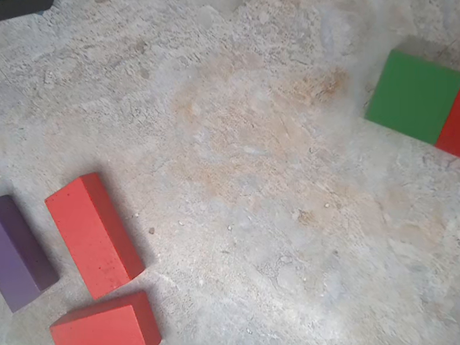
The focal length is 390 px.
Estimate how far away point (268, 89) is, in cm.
20.0
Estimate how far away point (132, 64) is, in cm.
22.0
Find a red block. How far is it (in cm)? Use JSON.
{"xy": [90, 225], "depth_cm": 21.8}
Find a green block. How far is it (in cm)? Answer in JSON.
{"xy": [418, 87], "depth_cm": 16.6}
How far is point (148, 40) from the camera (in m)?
0.22
